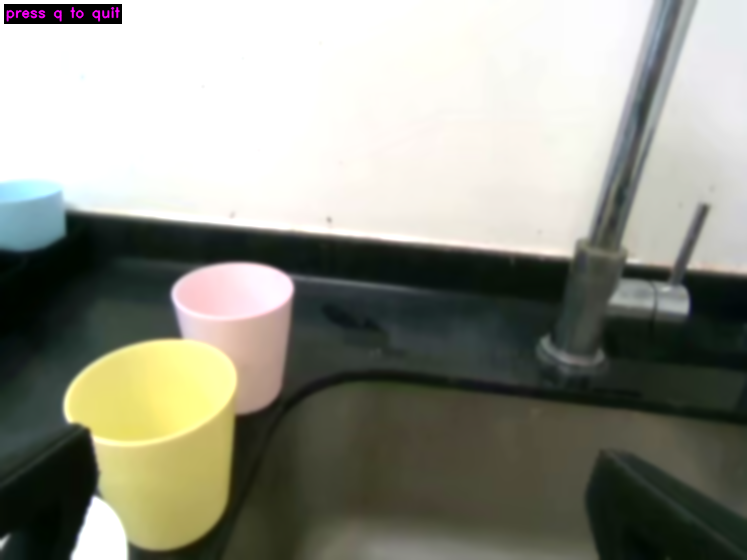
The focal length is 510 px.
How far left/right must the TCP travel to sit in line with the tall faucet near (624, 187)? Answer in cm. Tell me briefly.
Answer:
19.2 cm right.
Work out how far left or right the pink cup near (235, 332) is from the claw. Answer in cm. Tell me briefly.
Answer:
6.7 cm left or so.
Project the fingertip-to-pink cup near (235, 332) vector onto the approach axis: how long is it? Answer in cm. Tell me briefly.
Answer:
Approximately 18.4 cm.
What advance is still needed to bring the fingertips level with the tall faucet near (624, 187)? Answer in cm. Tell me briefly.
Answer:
Roughly 27.7 cm.
